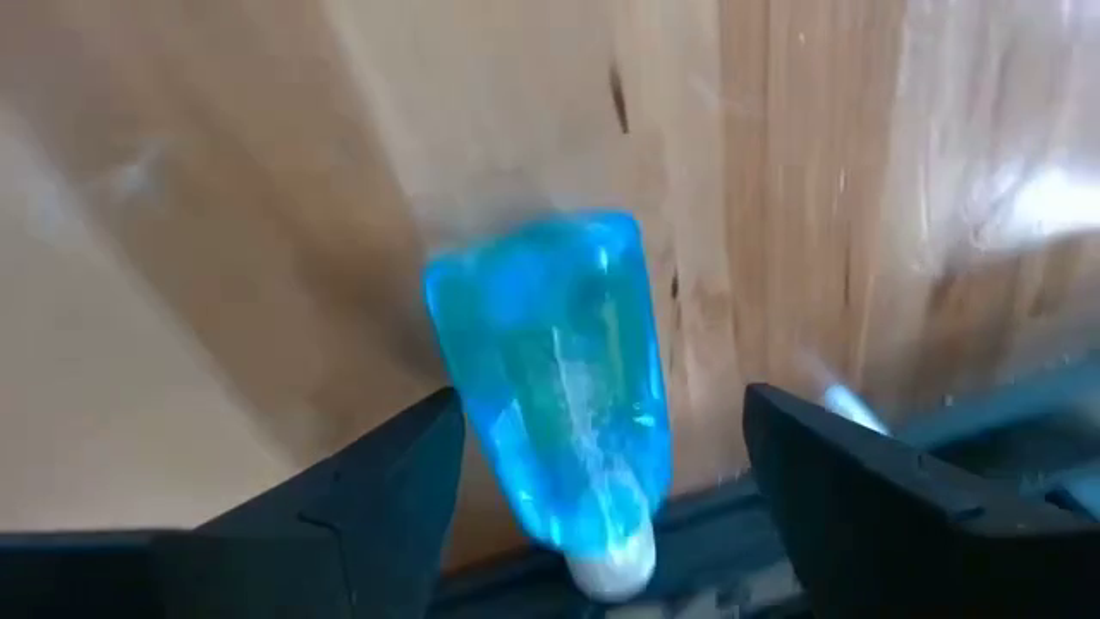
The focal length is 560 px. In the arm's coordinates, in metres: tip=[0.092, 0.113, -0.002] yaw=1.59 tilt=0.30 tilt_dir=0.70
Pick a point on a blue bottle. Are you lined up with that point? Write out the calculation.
Blue bottle: at (537, 294)
Where the gripper would land: (615, 403)
Gap right in the image ~ -0.015 m
Gap up in the image ~ 0.029 m
Image right, in the arm's axes = (cos(yaw), sin(yaw)) = (cos(1.59), sin(1.59)) = (-0.019, 1.000)
Image up, in the arm's axes = (-sin(yaw), cos(yaw)) = (-1.000, -0.019)
Move = gap right * image right + gap up * image up = -0.015 * (-0.019, 1.000) + 0.029 * (-1.000, -0.019) = (-0.029, -0.016) m
Goal = tip + move = (0.092, 0.113) + (-0.029, -0.016) = (0.063, 0.097) m
Distance to move = sqrt((-0.029)**2 + (-0.016)**2) = 0.033 m
Lined up (within 0.02 m)? 0.033 >= 0.02, so no
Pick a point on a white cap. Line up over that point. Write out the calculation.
White cap: at (612, 576)
Where the gripper would land: (615, 403)
Gap right in the image ~ -0.001 m
Gap up in the image ~ -0.045 m
Image right, in the arm's axes = (cos(yaw), sin(yaw)) = (cos(1.59), sin(1.59)) = (-0.019, 1.000)
Image up, in the arm's axes = (-sin(yaw), cos(yaw)) = (-1.000, -0.019)
Move = gap right * image right + gap up * image up = -0.001 * (-0.019, 1.000) + (-0.045) * (-1.000, -0.019) = (0.045, 0.000) m
Goal = tip + move = (0.092, 0.113) + (0.045, 0.000) = (0.137, 0.113) m
Distance to move = sqrt(0.045**2 + 0.000**2) = 0.045 m
Already lined up (within 0.02 m)? 0.045 >= 0.02, so no
